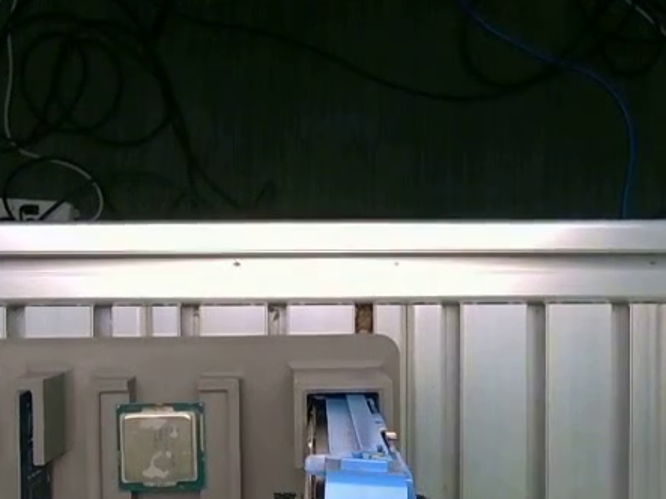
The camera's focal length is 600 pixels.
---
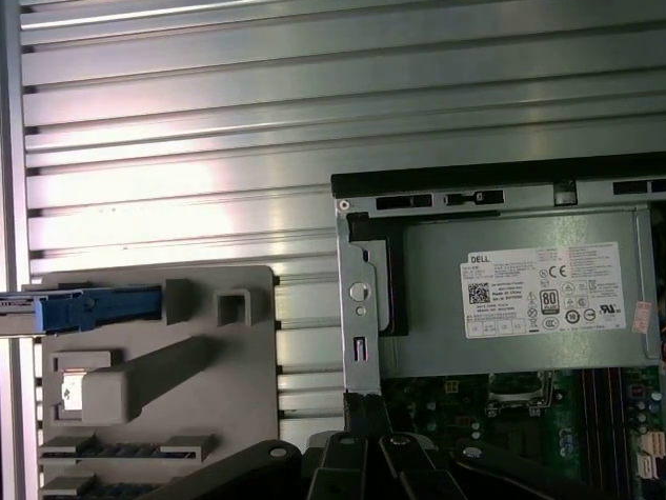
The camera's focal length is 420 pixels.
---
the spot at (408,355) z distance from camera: 8.1 inches
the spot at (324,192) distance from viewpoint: 14.8 inches
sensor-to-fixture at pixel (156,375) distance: 10.8 inches
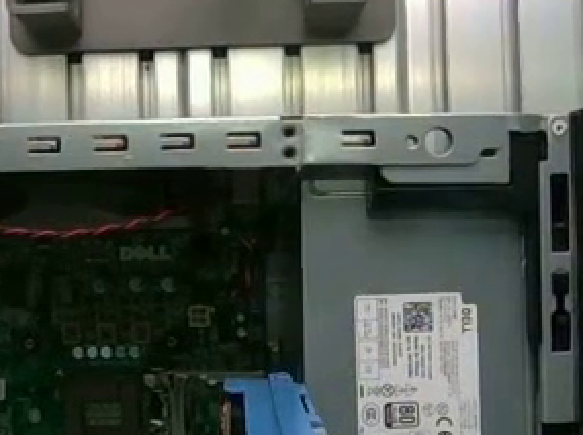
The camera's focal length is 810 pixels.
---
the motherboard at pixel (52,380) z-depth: 16.3 inches
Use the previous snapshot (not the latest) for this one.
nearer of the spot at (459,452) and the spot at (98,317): the spot at (459,452)
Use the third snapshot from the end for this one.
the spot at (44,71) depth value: 44.4 inches
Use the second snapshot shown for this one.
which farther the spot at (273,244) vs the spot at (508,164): the spot at (273,244)
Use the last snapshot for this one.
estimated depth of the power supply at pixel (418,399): 11.2 inches
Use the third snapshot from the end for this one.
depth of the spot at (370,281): 10.8 inches
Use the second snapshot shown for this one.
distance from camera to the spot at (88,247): 15.3 inches
